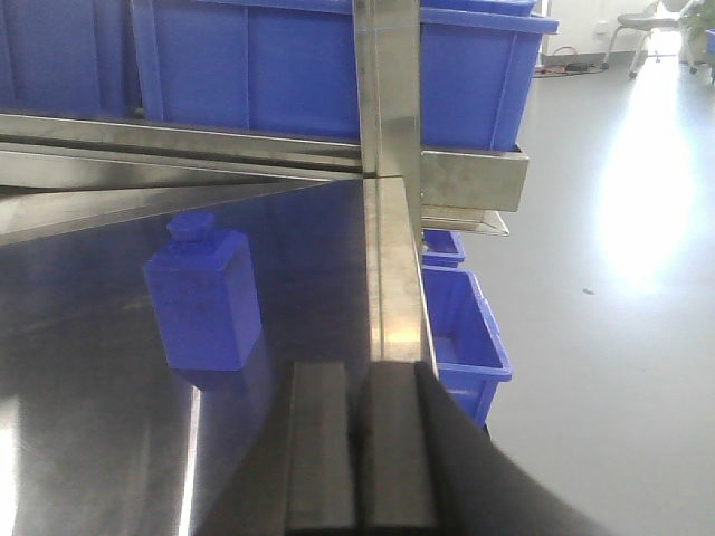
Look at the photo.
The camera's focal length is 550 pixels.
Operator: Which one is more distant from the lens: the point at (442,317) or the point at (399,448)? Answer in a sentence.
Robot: It's the point at (442,317).
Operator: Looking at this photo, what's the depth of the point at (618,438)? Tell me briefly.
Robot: Approximately 1.23 m.
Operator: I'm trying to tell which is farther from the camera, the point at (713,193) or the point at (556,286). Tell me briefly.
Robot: Probably the point at (713,193).
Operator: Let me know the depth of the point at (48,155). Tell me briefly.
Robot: About 0.60 m from the camera.
